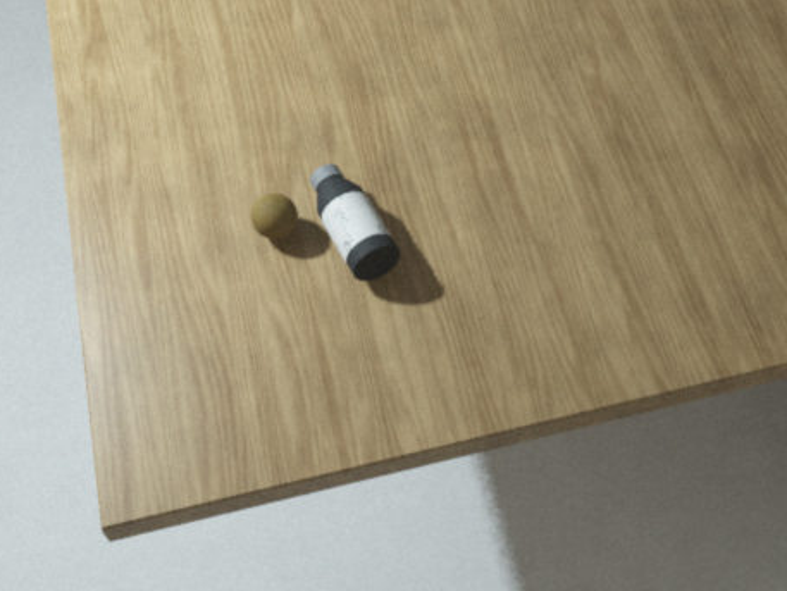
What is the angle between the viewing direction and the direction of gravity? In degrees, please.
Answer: 32
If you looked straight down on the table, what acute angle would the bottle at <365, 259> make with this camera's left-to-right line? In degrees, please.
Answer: 64
